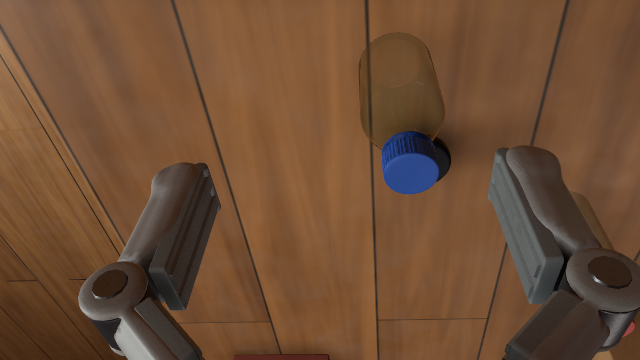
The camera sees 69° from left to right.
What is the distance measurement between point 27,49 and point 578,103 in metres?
0.445

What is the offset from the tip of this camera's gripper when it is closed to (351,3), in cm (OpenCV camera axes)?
(1.5, -12.6, 21.6)

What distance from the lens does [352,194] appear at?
46.1 cm

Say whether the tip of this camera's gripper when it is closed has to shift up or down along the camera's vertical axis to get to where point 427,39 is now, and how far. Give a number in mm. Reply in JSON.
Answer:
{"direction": "up", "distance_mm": 104}

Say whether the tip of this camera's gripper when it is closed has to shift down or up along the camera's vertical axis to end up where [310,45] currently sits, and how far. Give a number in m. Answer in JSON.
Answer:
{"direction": "up", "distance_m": 0.102}

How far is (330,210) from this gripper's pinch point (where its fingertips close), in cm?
35.9

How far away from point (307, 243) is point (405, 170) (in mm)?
266

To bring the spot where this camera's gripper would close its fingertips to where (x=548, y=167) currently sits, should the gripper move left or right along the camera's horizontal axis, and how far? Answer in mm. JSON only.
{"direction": "right", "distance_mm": 43}

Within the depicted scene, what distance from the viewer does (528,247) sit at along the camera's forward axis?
0.302ft

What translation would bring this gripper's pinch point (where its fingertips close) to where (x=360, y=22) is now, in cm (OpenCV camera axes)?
(2.2, -11.5, 22.5)

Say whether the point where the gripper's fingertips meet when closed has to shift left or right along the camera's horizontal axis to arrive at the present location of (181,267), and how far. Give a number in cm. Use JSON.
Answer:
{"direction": "left", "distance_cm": 3.7}

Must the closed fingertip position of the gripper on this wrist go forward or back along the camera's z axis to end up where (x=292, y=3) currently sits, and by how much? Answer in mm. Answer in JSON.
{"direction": "forward", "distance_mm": 218}

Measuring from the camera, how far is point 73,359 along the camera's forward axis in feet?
7.982

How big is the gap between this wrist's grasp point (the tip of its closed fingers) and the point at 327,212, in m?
0.361

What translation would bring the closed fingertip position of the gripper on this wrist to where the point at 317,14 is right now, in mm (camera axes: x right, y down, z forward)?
(-9, -120, 222)

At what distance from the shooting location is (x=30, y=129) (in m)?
1.438

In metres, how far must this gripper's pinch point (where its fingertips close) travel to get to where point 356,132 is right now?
0.295

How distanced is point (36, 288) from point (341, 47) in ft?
7.024

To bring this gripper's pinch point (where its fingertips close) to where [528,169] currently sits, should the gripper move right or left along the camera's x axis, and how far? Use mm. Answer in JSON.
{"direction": "right", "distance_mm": 38}

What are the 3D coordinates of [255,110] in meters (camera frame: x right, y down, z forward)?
(-0.055, -0.059, 0.400)
